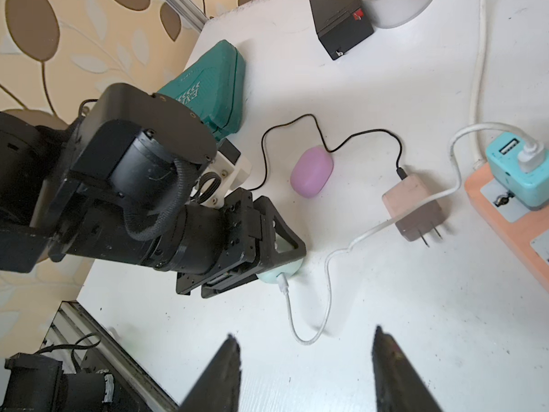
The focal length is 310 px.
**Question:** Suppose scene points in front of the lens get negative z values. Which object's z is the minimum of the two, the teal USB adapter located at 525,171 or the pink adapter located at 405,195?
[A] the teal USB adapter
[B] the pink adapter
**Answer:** B

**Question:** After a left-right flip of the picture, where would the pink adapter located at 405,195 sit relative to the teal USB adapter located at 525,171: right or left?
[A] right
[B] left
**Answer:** A

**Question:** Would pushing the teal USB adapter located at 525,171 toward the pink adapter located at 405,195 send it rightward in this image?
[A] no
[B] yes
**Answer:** A

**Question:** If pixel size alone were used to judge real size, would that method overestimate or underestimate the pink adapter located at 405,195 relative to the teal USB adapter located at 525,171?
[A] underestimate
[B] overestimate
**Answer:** A

